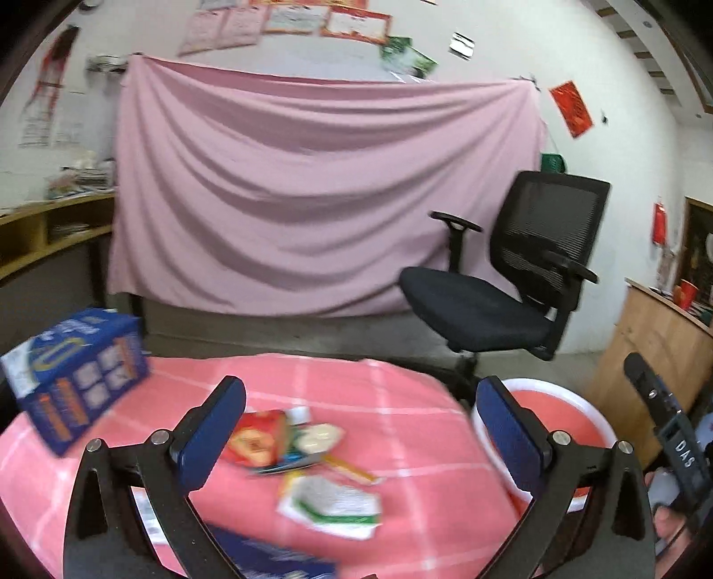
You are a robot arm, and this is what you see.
**Quick one: how much further out is the spot at pixel x=429, y=140 than the table at x=401, y=383? Use millimeters. No need to be exact. Digits only.**
549

**Quick one: how much further out is the pink sheet at x=312, y=187 than the black office chair at x=479, y=311? Use millimeters. No need to be exact. Digits only.**
281

**Quick one: how much further out is the spot at pixel x=239, y=311 than the spot at pixel x=268, y=434? Use millimeters. No need to be exact. Digits only.**
791

